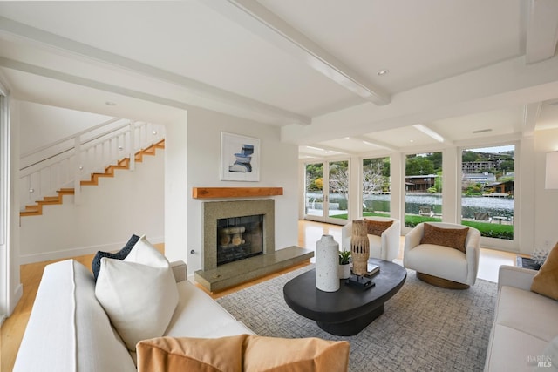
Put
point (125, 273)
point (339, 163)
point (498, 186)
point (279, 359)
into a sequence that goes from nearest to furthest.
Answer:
point (279, 359)
point (125, 273)
point (498, 186)
point (339, 163)

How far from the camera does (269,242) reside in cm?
393

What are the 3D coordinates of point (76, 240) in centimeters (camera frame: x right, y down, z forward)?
(-360, 96, 408)

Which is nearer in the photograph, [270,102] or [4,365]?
[4,365]

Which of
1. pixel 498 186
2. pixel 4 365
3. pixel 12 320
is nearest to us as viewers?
pixel 4 365

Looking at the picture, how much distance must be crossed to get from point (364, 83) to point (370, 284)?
1.93 meters

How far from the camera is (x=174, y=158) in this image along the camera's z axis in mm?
3320

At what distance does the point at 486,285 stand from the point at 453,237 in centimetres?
65

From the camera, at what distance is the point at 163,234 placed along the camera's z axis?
16.6 feet

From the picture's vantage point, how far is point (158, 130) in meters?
5.32

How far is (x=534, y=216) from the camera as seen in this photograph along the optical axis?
4.13 m

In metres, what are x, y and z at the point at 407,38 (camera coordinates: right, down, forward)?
(0.98, -1.12, 1.75)

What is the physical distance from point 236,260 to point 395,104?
3.05 m

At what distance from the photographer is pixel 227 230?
3.54 m

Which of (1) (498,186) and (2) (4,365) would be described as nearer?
(2) (4,365)

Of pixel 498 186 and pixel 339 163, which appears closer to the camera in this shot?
pixel 498 186

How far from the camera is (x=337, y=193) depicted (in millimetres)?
7664

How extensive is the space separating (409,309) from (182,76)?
10.9 ft

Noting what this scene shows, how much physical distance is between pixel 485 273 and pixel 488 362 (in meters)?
3.02

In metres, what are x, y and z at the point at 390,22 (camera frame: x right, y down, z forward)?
(0.77, -1.13, 1.58)

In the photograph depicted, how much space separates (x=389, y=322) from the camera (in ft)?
6.97

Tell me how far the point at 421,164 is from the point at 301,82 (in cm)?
475

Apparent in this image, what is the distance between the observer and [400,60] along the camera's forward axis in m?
2.05
